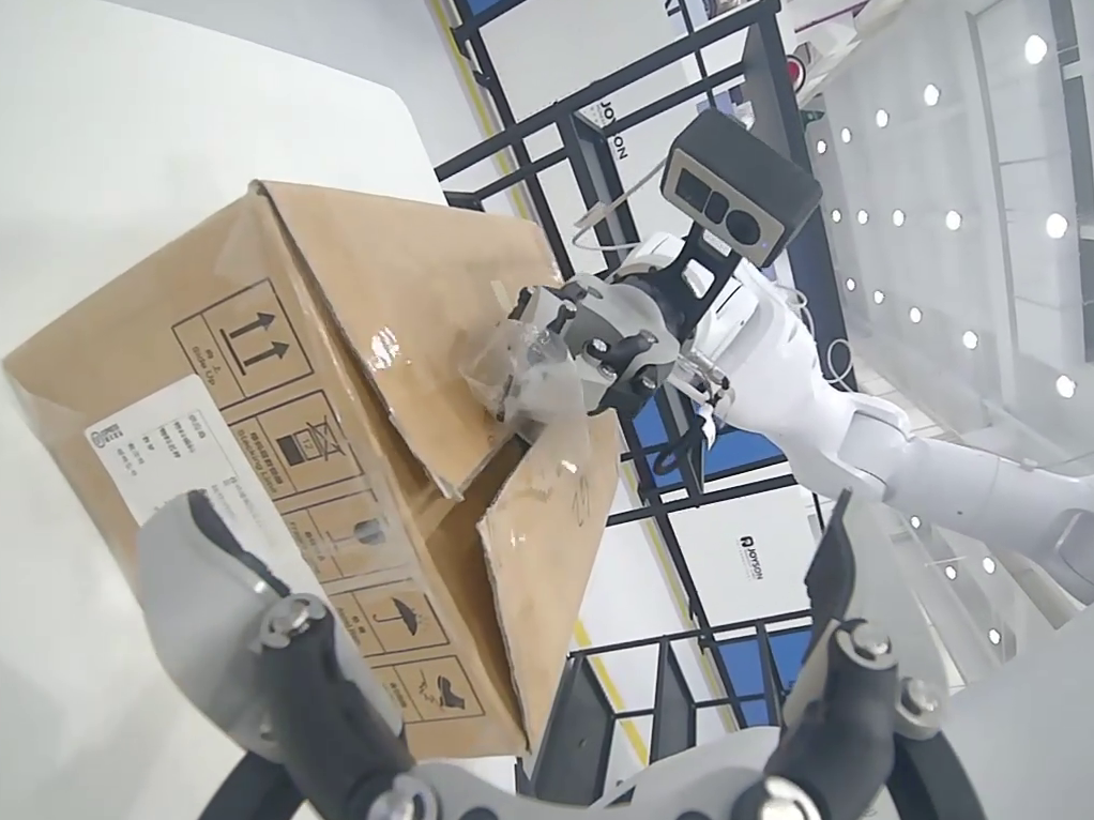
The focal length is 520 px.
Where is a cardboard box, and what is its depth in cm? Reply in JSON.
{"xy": [277, 360], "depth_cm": 17.1}
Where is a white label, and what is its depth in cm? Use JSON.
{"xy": [168, 446], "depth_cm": 19.4}
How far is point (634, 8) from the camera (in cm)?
231.3
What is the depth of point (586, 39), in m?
2.41
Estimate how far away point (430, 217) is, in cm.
24.4
